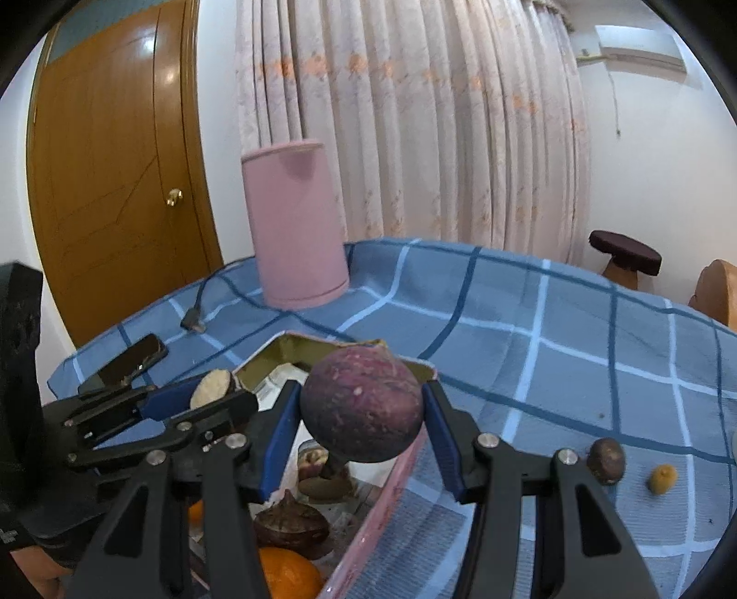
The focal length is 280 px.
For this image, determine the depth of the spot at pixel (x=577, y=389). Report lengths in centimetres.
20.0
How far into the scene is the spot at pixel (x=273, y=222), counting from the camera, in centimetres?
33.9
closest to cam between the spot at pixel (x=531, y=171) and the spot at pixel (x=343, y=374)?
spot at pixel (x=343, y=374)
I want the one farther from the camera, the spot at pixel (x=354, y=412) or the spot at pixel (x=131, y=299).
spot at pixel (x=131, y=299)
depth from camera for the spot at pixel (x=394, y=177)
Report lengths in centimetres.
104.2
